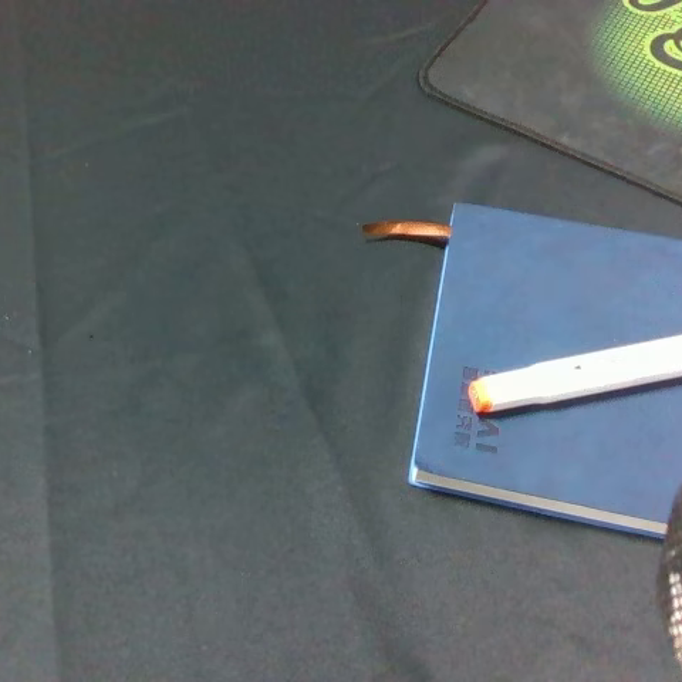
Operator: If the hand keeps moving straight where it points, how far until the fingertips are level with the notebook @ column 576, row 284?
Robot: 28.4 cm
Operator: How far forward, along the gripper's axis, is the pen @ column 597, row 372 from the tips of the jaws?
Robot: 23.3 cm
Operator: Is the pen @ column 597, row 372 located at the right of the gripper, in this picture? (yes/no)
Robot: Yes
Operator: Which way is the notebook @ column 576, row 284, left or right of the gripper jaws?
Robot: Right
